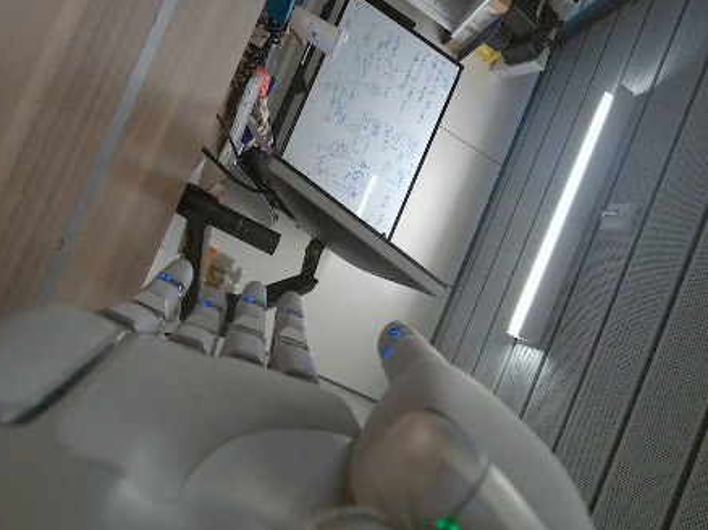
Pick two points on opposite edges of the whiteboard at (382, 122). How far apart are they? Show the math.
Physical span ≈ 75.1 cm
Opposite edges: (311, 91), (428, 142)
Span in pixels = √((428 − 311)² + (142 − 91)²) = 128 px
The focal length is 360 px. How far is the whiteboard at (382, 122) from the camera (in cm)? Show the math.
Depth = focal length × physical span / span in pixels = 360 × 75.1 / 128 = 211.2 cm
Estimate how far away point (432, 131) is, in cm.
216.5
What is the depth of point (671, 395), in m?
1.19
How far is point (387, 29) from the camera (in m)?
2.07
